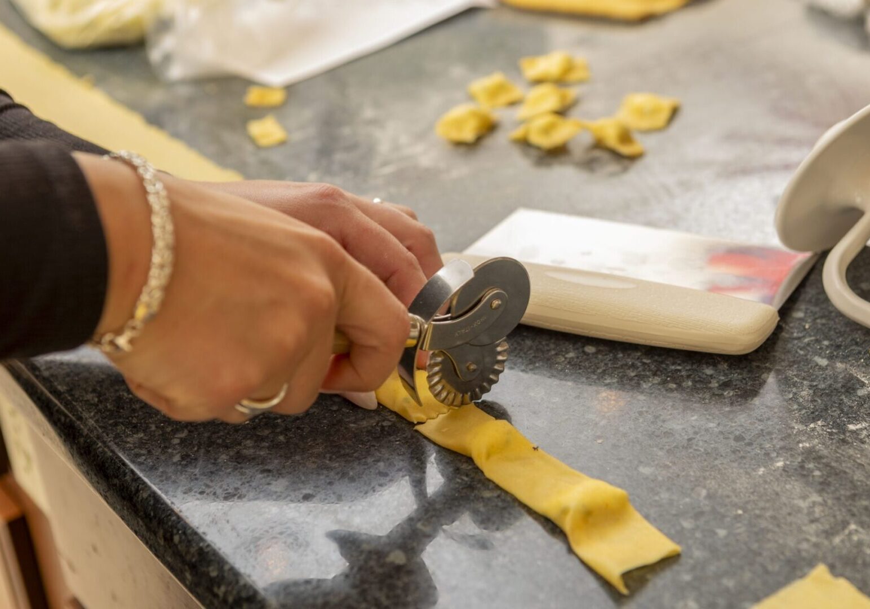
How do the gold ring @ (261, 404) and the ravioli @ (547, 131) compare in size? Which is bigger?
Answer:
Looks like the ravioli.
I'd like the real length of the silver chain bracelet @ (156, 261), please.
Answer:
Somewhere around 6.2 centimetres.
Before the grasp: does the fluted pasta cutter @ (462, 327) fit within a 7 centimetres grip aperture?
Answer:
Yes
